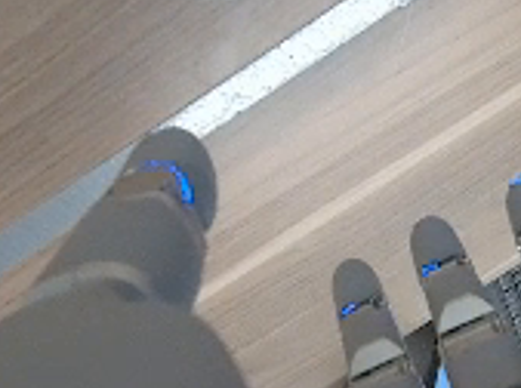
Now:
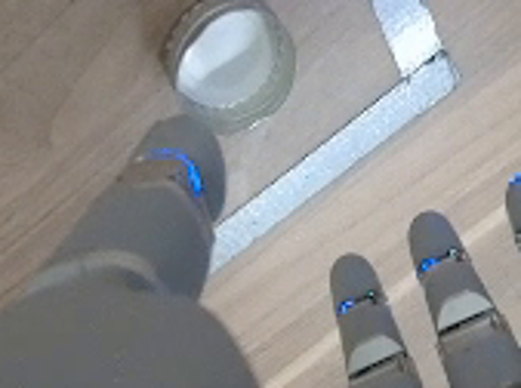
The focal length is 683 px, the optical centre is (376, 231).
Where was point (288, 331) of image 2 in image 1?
[266, 209]
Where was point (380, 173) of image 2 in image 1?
[361, 62]
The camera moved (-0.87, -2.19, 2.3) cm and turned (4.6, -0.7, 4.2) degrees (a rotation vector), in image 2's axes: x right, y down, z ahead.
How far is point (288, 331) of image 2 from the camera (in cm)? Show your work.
In image 1: (266, 209)
Lens distortion: small, but non-square pixels can throw off triangulation
Depth by eye ≈ 32.0 cm
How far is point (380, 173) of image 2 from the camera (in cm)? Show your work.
In image 1: (361, 62)
Lens distortion: small, but non-square pixels can throw off triangulation
Depth by eye ≈ 28.3 cm
